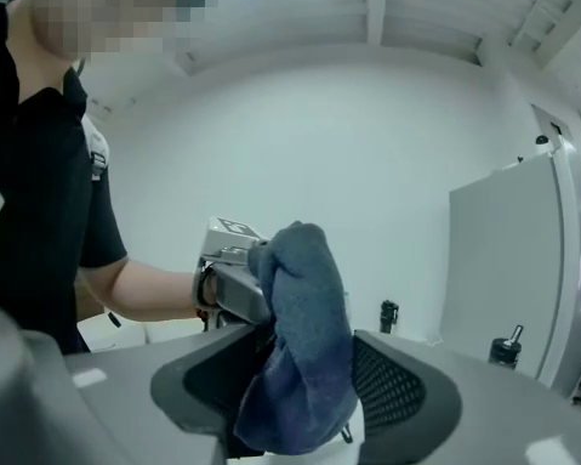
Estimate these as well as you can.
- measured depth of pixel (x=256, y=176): 1.052 meters
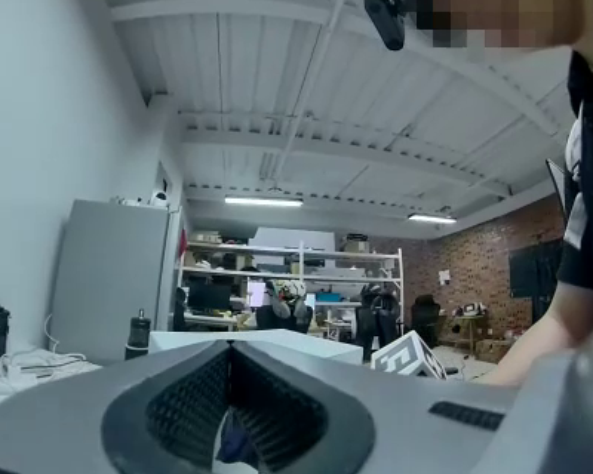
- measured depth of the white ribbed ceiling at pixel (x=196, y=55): 1.391 meters
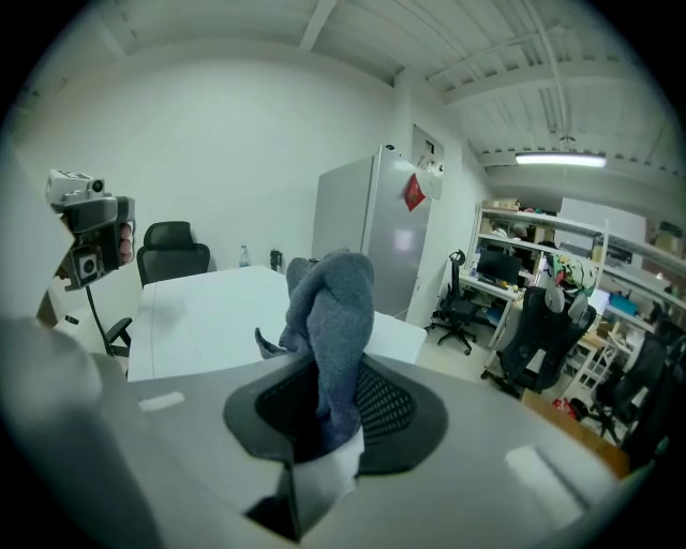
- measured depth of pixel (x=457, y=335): 1.709 meters
